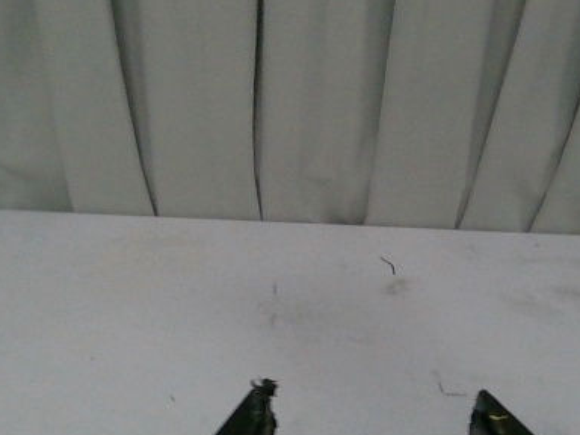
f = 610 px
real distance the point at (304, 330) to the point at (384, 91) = 24.8 centimetres
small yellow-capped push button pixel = not in frame
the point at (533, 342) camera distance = 52.3 centimetres
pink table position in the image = pink table not found
